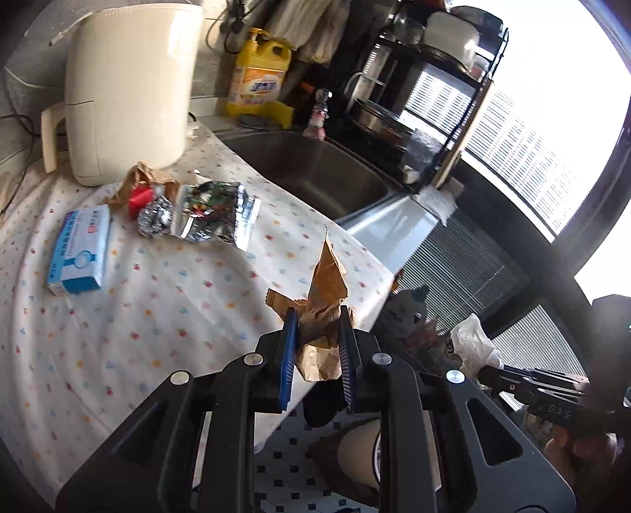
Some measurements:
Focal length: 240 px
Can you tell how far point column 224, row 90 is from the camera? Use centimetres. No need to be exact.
50 cm.

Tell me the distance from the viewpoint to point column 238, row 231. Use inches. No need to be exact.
9 in.

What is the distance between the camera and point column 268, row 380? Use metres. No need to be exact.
0.07 m.

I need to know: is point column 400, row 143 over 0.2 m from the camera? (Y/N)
Y.

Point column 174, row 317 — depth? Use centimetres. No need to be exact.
18 cm.

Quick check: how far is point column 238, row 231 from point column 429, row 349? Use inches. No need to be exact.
36 in.

